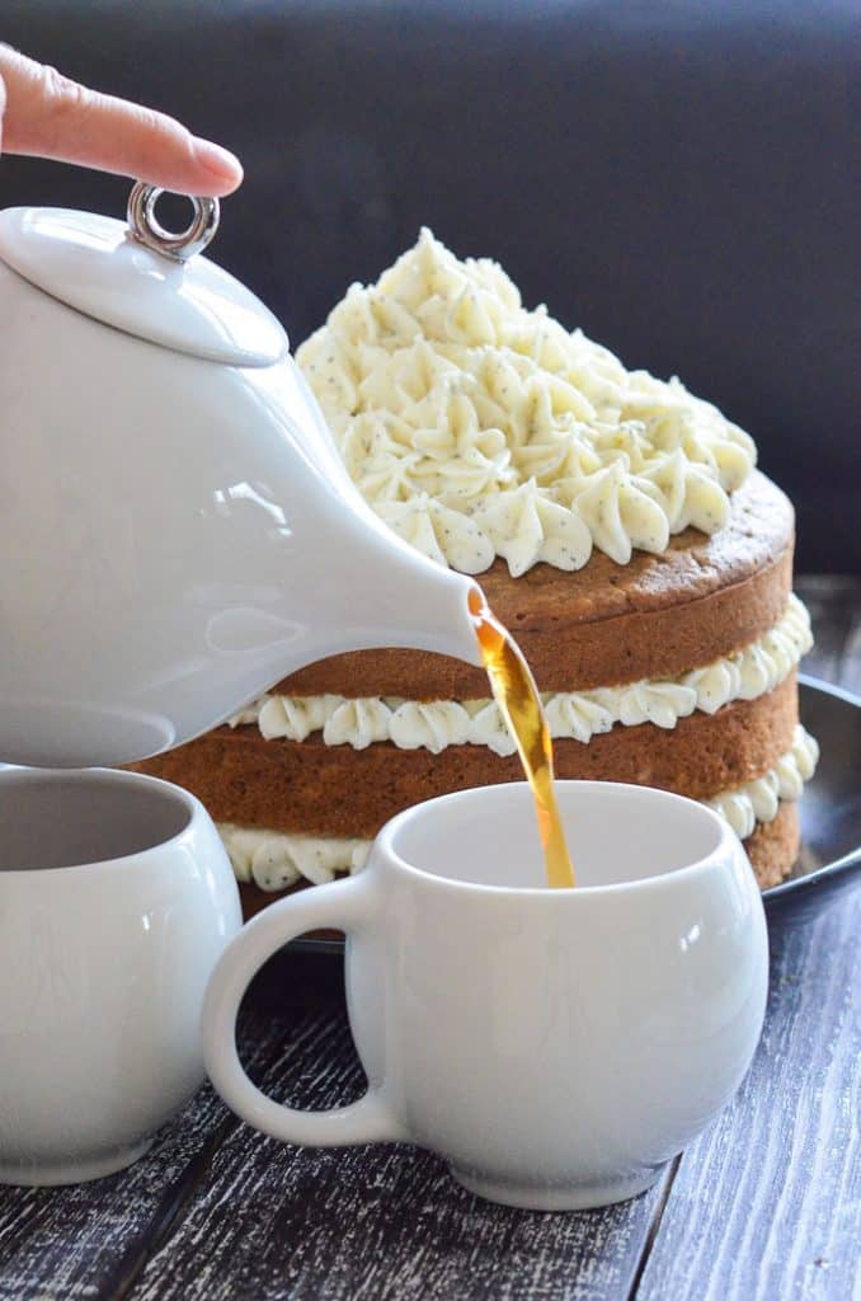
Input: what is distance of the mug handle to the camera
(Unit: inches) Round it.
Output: It's about 21 inches away.
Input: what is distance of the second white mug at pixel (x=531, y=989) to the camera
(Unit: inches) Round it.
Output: It's about 20 inches away.
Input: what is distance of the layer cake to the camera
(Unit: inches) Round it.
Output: It's about 26 inches away.
